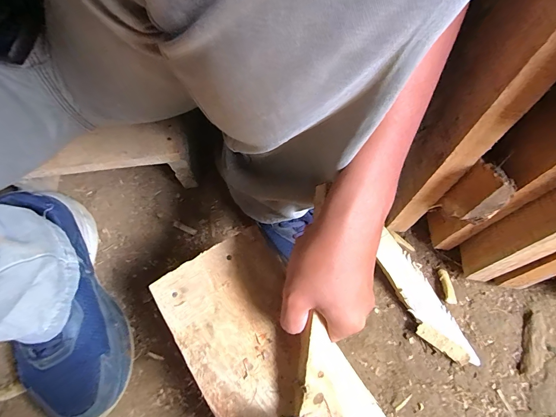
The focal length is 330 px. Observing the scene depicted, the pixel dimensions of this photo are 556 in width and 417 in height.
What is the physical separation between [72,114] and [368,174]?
30.4cm

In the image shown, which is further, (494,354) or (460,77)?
(494,354)

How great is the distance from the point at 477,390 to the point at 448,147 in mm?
297

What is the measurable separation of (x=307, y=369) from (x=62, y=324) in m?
0.275

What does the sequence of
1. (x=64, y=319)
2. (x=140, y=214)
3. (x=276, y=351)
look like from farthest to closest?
(x=140, y=214)
(x=64, y=319)
(x=276, y=351)

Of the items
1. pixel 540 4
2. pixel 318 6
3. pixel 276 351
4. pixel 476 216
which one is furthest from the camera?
pixel 476 216

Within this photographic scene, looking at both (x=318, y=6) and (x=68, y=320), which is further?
(x=68, y=320)

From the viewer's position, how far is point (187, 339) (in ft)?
0.989

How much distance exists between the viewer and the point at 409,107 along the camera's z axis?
0.217 meters

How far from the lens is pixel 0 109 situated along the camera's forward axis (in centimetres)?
28.7

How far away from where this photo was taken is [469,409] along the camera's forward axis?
37.7 centimetres

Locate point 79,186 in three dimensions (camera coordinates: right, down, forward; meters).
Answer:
(-0.297, -0.034, 0.523)

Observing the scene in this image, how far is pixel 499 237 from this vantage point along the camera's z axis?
0.372m

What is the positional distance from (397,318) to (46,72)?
46.0 cm

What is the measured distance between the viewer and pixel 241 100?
0.141 meters

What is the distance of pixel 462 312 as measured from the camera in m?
0.422

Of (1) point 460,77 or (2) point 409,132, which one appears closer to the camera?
(2) point 409,132

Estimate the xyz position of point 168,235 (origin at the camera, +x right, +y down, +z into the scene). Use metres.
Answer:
(-0.157, 0.038, 0.492)

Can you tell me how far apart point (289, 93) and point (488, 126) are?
228 mm

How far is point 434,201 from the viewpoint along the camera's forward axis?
1.248 ft

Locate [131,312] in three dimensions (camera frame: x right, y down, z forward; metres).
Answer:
(-0.193, 0.138, 0.456)

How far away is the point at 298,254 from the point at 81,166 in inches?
12.43

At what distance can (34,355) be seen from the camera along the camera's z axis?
37.7cm
